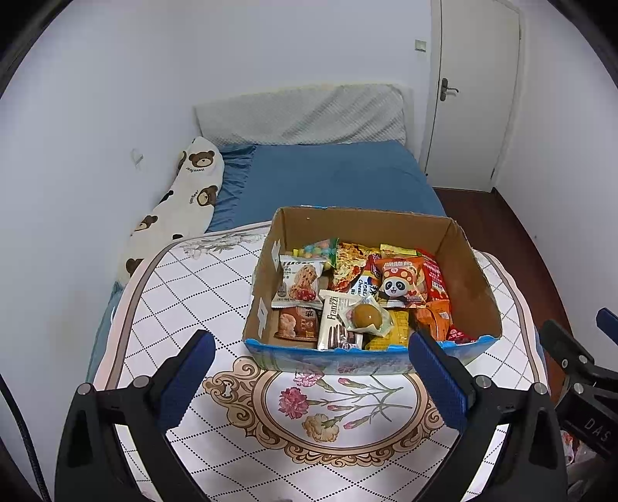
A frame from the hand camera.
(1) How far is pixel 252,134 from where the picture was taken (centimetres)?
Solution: 151 centimetres
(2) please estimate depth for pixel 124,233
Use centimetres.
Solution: 87 centimetres
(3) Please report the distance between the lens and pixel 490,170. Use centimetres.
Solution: 168 centimetres
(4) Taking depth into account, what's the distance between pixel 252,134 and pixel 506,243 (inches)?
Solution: 85 inches
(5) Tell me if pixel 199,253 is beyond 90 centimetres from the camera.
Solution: nope
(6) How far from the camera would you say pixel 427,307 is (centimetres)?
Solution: 35 centimetres
